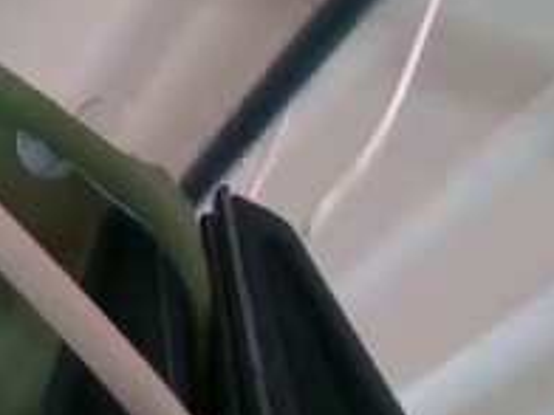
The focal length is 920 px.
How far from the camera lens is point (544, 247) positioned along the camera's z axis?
2.970 feet

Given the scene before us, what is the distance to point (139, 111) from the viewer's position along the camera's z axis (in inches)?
29.65

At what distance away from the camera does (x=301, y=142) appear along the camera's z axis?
2.523 feet

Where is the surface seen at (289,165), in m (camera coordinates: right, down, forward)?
(0.008, -0.034, 0.789)

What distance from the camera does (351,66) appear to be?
2.327ft

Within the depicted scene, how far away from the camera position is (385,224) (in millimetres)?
859

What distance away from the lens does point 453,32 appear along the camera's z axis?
0.696 m

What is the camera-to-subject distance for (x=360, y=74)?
2.362 feet

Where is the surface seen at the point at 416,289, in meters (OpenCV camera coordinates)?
(0.136, 0.084, 0.950)

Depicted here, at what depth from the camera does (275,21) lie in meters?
0.679

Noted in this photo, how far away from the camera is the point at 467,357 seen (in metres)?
1.067
